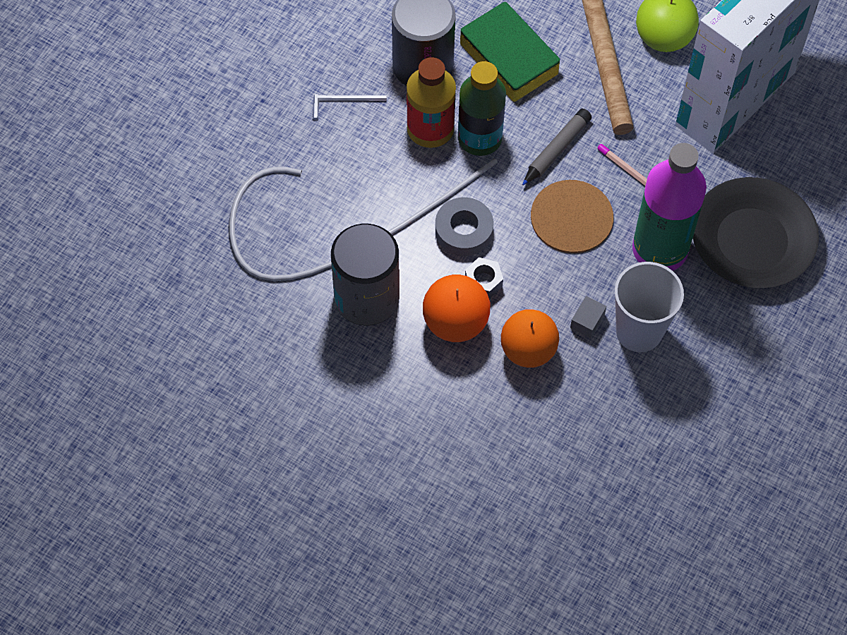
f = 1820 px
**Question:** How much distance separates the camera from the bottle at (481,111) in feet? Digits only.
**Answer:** 6.8

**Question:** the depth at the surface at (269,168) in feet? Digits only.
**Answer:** 7.0

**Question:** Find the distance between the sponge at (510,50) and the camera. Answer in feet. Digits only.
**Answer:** 7.1

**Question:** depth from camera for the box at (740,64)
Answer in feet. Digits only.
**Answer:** 6.5

